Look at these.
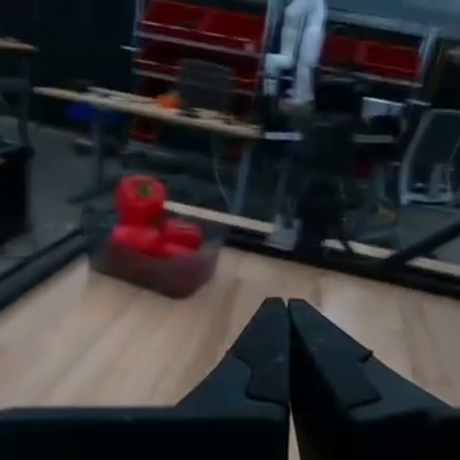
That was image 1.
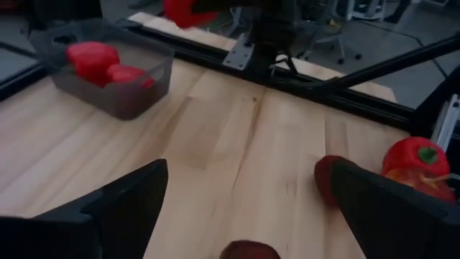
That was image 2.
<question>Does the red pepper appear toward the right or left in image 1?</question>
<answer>left</answer>
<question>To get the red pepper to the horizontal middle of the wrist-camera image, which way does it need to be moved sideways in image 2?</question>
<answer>right</answer>
